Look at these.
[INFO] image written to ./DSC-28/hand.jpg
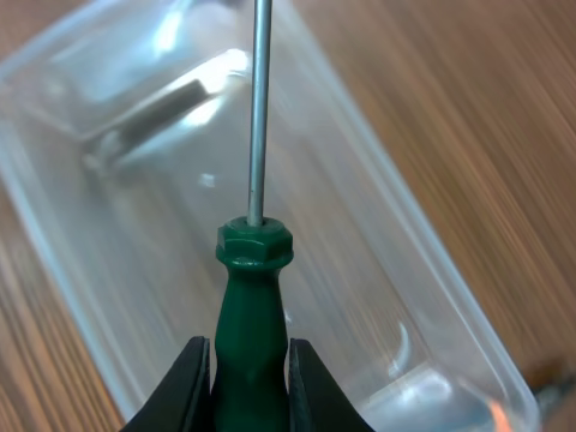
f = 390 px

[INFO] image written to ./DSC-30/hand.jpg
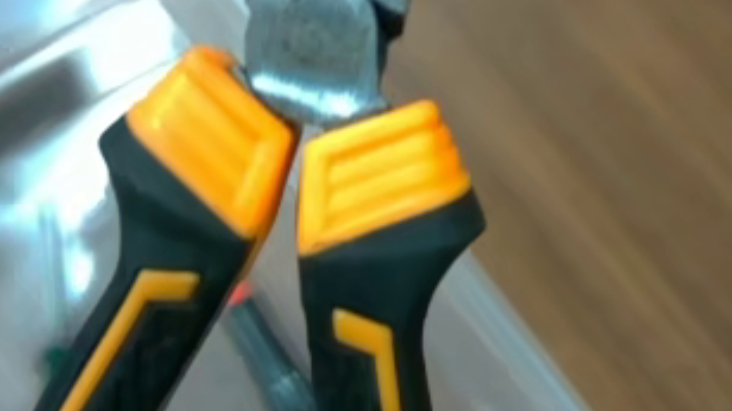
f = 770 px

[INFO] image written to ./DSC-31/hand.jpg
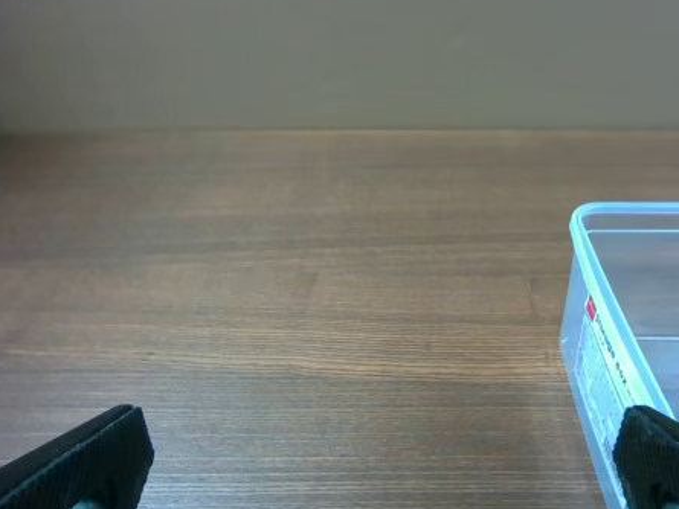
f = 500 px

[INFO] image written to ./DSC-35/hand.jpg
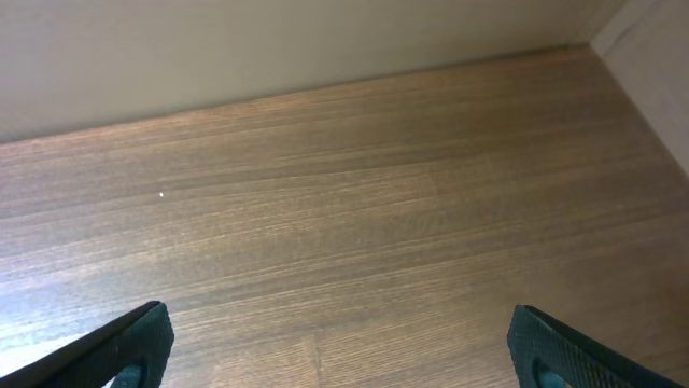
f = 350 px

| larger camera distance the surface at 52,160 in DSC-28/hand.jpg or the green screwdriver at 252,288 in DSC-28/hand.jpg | The surface at 52,160 in DSC-28/hand.jpg. |
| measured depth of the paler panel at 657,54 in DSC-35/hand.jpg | 43.4 cm. |
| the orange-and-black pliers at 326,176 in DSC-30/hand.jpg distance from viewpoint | 8.0 cm. |
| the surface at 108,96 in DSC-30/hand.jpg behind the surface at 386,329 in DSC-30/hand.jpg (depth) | 28.3 cm. |
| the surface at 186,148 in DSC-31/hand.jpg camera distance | 60.6 cm. |
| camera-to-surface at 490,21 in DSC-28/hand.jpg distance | 32.4 cm. |
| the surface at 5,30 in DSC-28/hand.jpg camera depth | 31.1 cm. |
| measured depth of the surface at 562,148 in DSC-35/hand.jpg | 43.1 cm. |
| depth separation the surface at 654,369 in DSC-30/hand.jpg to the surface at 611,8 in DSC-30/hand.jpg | 5.6 cm. |
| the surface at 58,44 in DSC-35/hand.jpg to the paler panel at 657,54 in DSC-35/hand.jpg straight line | 66.2 cm. |
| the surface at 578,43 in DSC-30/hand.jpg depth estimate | 39.6 cm. |
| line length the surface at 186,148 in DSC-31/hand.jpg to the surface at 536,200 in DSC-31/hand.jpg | 40.3 cm. |
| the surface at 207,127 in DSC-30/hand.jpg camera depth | 8.1 cm. |
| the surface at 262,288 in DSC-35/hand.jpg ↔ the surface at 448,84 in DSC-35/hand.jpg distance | 34.6 cm. |
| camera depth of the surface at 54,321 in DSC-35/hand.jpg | 32.0 cm. |
